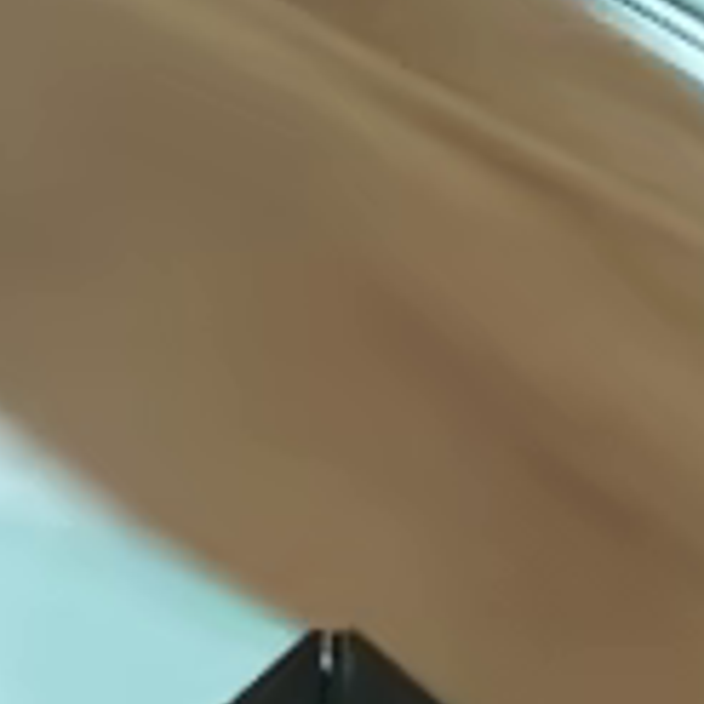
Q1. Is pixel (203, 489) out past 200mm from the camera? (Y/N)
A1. Y

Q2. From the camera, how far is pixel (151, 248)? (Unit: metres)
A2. Close to 0.427m.

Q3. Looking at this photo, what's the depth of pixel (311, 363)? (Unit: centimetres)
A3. 42.5cm, roughly.

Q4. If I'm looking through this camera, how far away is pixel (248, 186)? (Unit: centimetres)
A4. It's about 41.8cm away.

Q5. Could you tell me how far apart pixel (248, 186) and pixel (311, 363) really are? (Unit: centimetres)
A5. About 6.0cm, straight-line.

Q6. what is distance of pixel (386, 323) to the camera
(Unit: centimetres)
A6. The depth is 41.9cm.

